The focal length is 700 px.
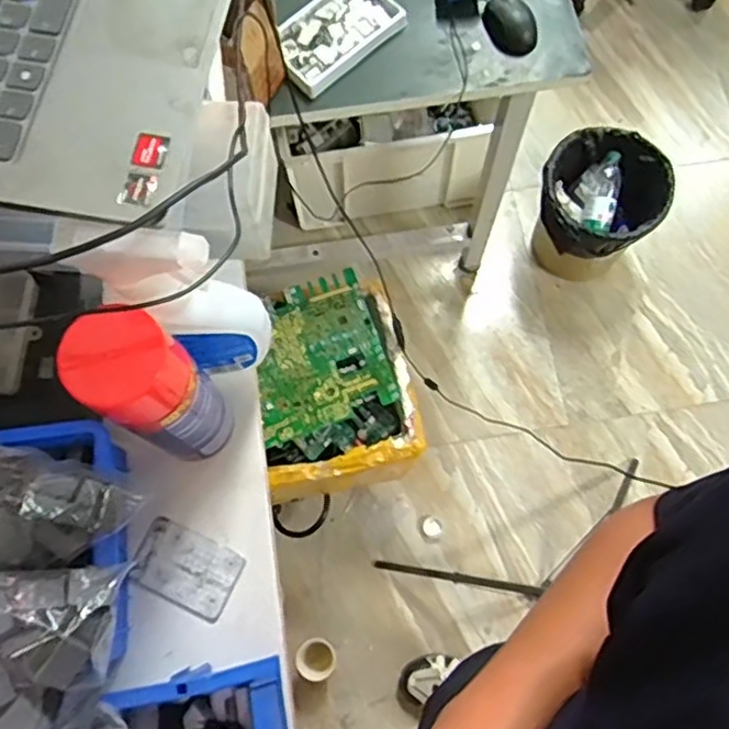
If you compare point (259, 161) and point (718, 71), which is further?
point (718, 71)

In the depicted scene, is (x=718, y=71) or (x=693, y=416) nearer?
(x=693, y=416)

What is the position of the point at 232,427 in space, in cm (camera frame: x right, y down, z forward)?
(-10.9, 5.2, 57.8)

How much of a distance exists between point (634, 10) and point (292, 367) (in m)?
1.471

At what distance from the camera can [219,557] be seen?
55.6 centimetres

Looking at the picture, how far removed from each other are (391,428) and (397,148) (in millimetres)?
593

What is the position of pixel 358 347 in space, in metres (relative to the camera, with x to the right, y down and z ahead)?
(-0.010, -0.029, 1.201)

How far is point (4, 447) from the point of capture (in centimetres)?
49.2

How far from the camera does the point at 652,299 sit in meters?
1.657

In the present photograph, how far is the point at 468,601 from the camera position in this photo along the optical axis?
4.763 feet

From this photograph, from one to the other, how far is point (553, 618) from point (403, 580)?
43.29 inches

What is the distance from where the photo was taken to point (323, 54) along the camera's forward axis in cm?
95.5

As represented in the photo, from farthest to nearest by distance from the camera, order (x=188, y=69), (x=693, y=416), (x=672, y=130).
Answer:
1. (x=672, y=130)
2. (x=693, y=416)
3. (x=188, y=69)

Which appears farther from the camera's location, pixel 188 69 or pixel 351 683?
pixel 351 683

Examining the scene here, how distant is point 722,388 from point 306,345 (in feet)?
3.274

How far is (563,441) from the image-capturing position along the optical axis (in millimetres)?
1577

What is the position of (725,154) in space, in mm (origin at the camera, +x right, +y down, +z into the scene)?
(925, -539, 1796)

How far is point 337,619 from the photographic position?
1.465m

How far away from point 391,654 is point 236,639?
0.985 metres

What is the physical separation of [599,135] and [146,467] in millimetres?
1242

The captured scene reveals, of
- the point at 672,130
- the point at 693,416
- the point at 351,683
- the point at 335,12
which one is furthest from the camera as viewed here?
the point at 672,130

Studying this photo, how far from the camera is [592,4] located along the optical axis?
1917mm

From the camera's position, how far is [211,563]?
55.5 cm
